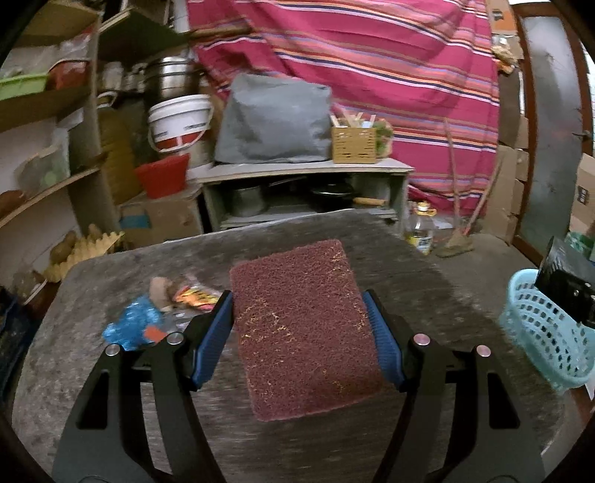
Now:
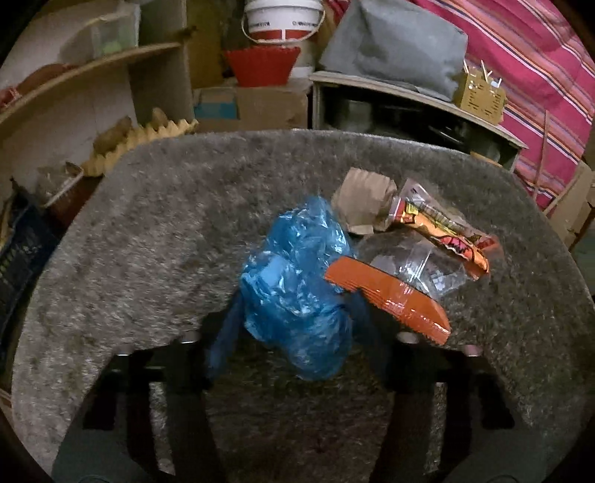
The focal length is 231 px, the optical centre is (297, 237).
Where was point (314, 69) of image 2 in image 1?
[212, 164]
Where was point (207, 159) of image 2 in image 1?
[112, 275]
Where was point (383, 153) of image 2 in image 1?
[215, 247]
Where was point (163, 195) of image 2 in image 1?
[90, 300]
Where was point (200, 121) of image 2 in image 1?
[125, 231]
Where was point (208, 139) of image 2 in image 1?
[114, 258]
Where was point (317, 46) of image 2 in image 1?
[210, 143]
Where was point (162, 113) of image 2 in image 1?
[96, 228]
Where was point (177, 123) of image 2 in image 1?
[109, 235]
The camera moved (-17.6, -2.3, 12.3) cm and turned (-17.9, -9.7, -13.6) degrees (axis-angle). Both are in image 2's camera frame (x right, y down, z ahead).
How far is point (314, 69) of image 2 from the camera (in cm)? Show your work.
Same point in image 1: (212, 164)
Lens distortion: too large to triangulate
Estimated depth ≈ 70.9 cm
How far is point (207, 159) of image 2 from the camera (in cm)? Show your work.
Same point in image 1: (112, 275)
Lens distortion: too large to triangulate
Estimated depth ≈ 24.4 cm
